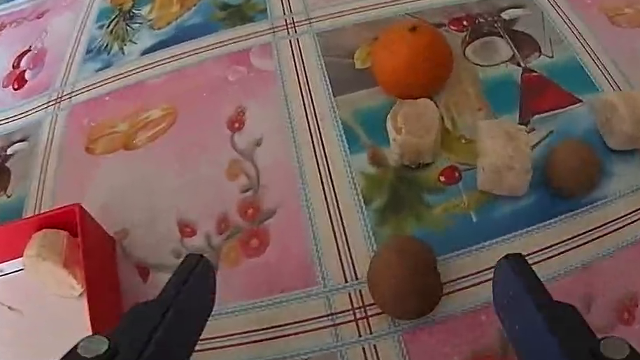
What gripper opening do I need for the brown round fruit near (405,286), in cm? 2 centimetres
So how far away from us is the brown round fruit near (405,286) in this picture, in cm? 12 centimetres
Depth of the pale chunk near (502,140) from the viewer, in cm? 14 centimetres
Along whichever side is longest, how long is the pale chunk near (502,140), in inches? 1 inch
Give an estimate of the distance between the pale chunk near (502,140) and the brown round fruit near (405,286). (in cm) 6 centimetres
